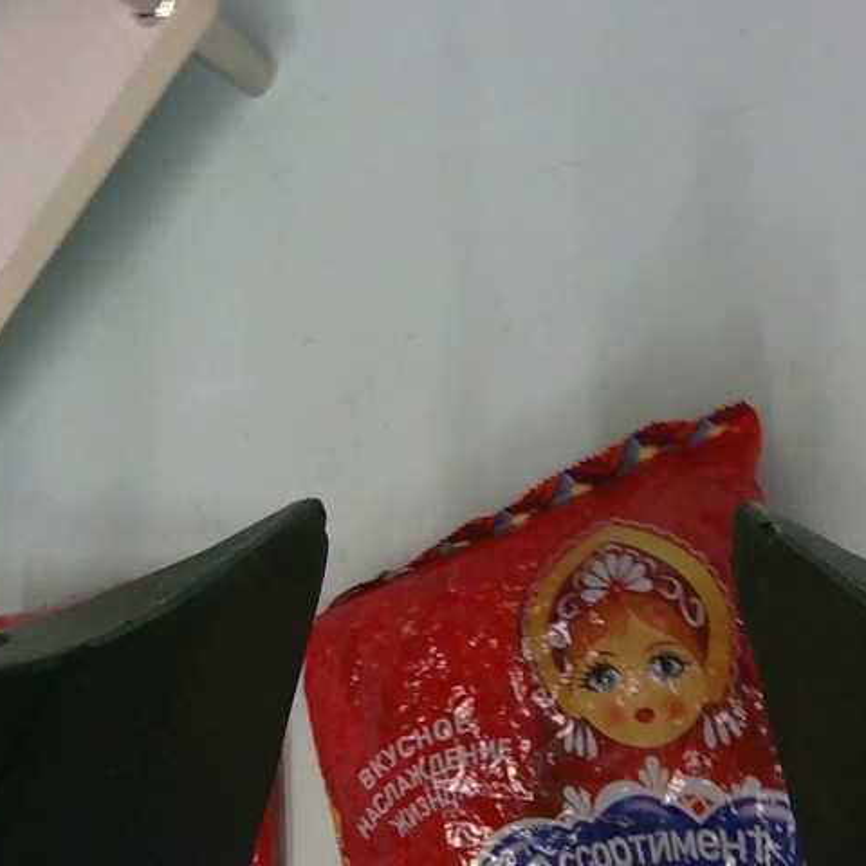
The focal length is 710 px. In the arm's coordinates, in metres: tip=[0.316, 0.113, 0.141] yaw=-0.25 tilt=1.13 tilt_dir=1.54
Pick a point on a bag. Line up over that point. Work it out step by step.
Bag: pixel (536, 695)
Spot straight below the gripper: (644, 536)
Offset right in the picture ≈ -0.038 m
Offset up in the picture ≈ -0.051 m
Picture right, in the arm's axes = (cos(yaw), sin(yaw)) = (cos(-0.25), sin(-0.25)) = (0.969, -0.247)
Picture up, in the arm's axes = (-sin(yaw), cos(yaw)) = (0.247, 0.969)
Move = offset right × picture right + offset up × picture up = -0.038 × (0.969, -0.247) + (-0.051) × (0.247, 0.969) = (-0.049, -0.040) m
Goal = tip + move = (0.316, 0.113) + (-0.049, -0.040) = (0.267, 0.073) m
Length of the move = √((-0.049)² + (-0.040)²) = 0.063 m
Lined up before the move (within 0.02 m)? 0.063 ≥ 0.02, so no
